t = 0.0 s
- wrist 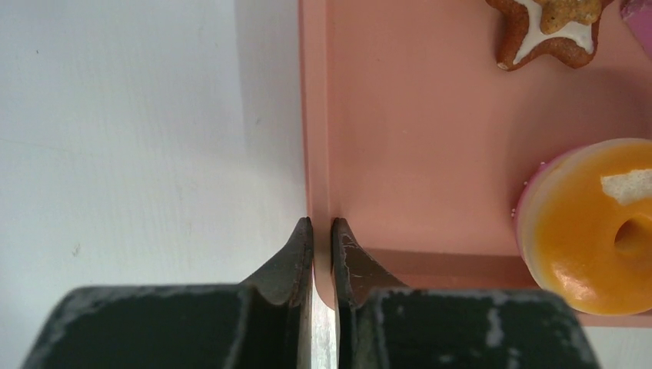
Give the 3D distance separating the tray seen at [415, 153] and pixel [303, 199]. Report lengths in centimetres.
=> Around 6 centimetres.
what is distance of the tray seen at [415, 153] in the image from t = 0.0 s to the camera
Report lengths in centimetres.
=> Around 14 centimetres.
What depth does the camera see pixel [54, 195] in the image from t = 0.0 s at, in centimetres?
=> Around 16 centimetres.
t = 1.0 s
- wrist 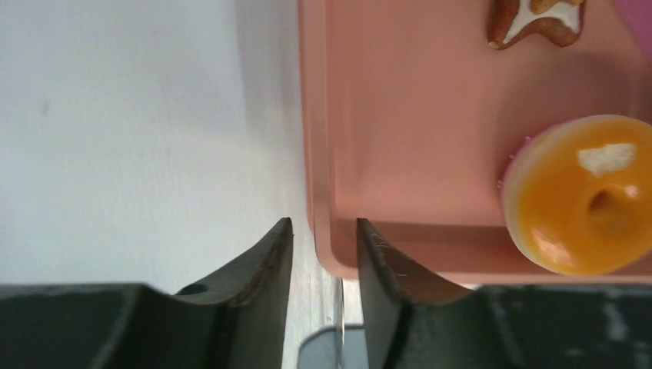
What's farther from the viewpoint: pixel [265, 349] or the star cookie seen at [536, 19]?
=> The star cookie seen at [536, 19].
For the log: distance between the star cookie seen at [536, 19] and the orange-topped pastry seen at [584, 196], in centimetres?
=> Around 7 centimetres.
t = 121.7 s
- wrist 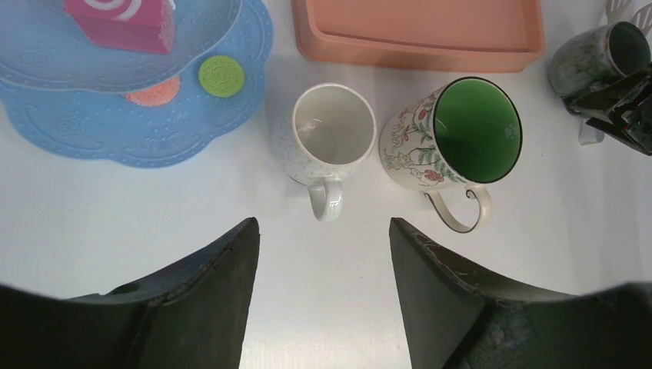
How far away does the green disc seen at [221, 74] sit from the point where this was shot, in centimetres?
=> Around 34 centimetres.
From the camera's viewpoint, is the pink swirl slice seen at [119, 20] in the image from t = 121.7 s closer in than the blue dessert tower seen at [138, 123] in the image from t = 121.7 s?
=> Yes.
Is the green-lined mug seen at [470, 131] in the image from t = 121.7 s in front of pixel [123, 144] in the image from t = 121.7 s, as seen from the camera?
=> No.
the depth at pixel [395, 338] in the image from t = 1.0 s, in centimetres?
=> Around 7 centimetres.
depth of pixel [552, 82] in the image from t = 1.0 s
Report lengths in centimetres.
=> Around 15 centimetres.
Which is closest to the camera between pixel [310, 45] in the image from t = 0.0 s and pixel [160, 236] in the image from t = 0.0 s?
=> Pixel [310, 45] in the image from t = 0.0 s.
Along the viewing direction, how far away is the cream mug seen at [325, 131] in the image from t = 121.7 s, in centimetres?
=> Around 37 centimetres.
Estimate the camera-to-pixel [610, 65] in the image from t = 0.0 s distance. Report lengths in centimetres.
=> Around 13 centimetres.
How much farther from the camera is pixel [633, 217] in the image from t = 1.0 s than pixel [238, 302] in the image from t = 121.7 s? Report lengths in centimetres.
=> 2 centimetres.
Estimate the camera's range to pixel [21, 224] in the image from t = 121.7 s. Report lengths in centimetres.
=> Around 29 centimetres.
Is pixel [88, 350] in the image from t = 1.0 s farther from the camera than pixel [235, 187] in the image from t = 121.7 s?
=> No.
